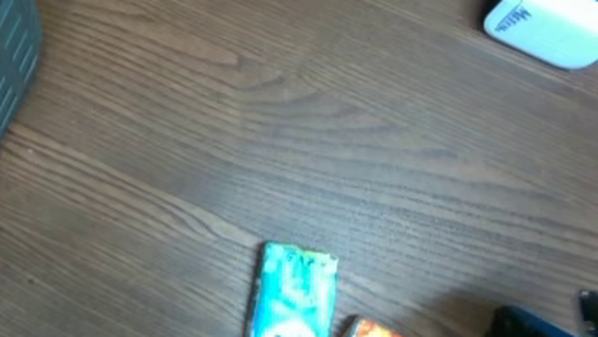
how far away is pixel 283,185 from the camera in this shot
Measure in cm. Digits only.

43.7

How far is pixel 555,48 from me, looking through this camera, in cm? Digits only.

47.6

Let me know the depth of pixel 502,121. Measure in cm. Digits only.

48.2

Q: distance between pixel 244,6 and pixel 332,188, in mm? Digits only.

162

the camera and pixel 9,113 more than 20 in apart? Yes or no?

no

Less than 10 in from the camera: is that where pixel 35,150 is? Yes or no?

no

